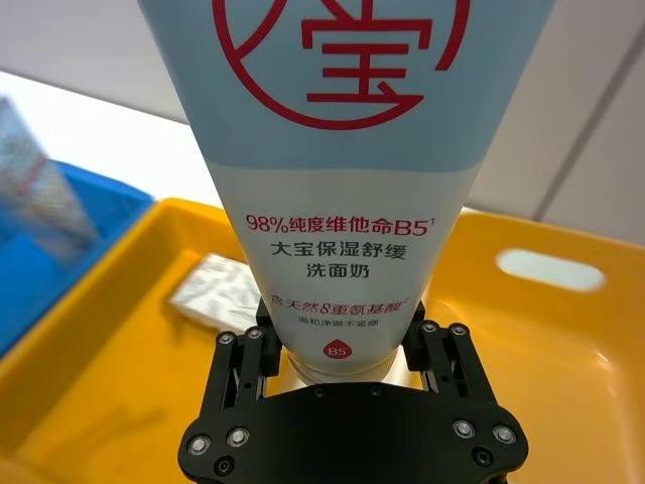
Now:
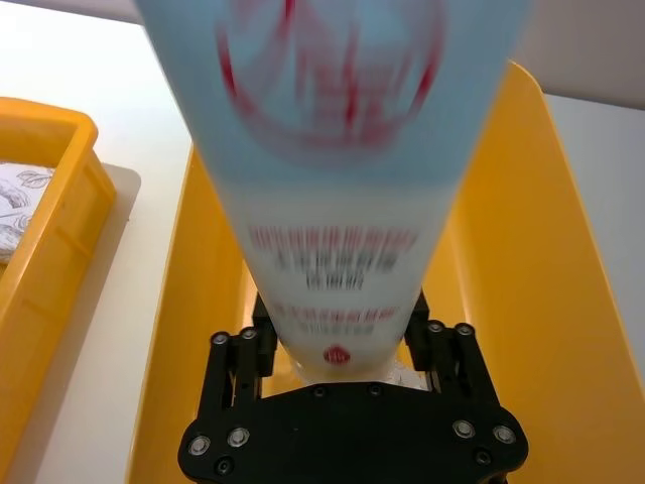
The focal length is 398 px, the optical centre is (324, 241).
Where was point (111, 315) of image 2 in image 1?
hidden
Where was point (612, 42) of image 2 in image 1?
out of view
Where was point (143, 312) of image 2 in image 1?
hidden
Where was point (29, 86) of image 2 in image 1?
hidden
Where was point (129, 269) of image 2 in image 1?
hidden
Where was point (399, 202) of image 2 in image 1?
moved
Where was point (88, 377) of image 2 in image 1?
hidden
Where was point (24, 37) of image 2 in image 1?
hidden
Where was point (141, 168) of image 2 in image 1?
hidden
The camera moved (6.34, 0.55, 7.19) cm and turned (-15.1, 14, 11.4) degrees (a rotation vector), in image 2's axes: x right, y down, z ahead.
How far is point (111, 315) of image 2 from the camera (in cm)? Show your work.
In image 1: hidden, so can't triangulate
Depth by eye ≈ 27.0 cm
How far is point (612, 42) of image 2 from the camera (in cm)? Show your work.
In image 1: out of view, so can't triangulate
Depth by eye ≈ 38.0 cm
